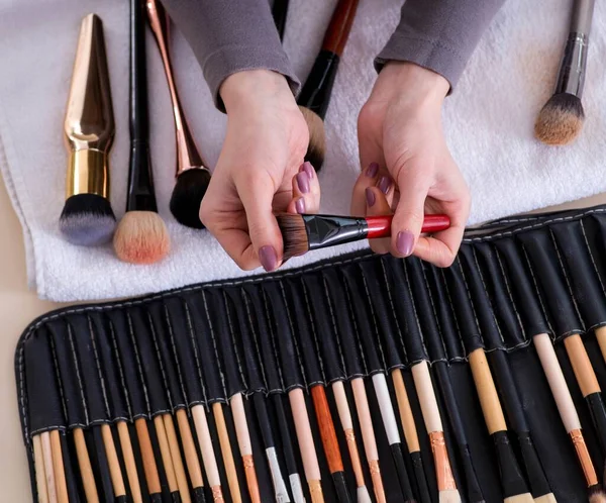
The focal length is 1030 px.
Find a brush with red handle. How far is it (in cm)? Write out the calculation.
Location: (340, 229)
Edge pixels: (282, 235), (449, 221)
Span in pixels = √((449 - 282)² + (235 - 221)²) = 168 px
Actual span ≈ 11.6 cm
Depth = focal length · actual span / span in pixels = 1030 · 11.6 / 168 = 71.1 cm
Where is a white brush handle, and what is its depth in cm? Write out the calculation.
Location: (557, 382)
Edge pixels: (539, 334), (574, 428)
Span in pixels = √((574 - 539)² + (428 - 334)²) = 100 px
Actual span ≈ 7.7 cm
Depth = focal length · actual span / span in pixels = 1030 · 7.7 / 100 = 79.3 cm
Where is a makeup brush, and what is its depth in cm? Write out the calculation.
Location: (89, 141)
Edge pixels: (87, 244), (91, 14)
Span in pixels = √((91 - 87)² + (244 - 14)²) = 230 px
Actual span ≈ 19.2 cm
Depth = focal length · actual span / span in pixels = 1030 · 19.2 / 230 = 86.0 cm
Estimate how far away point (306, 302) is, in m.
0.84
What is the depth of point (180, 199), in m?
0.83
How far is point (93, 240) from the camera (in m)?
0.83
